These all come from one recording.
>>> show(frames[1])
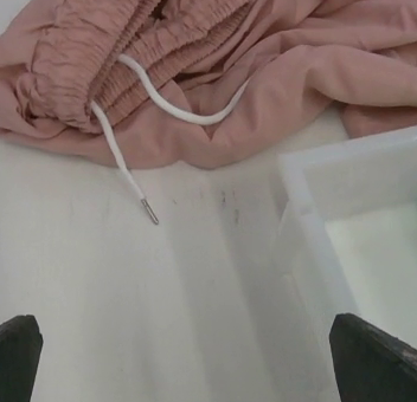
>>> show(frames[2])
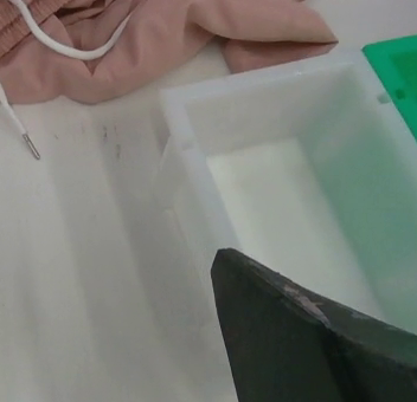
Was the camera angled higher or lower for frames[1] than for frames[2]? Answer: higher
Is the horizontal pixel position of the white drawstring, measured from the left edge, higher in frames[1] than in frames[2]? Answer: yes
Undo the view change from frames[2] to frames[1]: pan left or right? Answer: right
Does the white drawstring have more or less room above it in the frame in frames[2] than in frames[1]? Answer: less
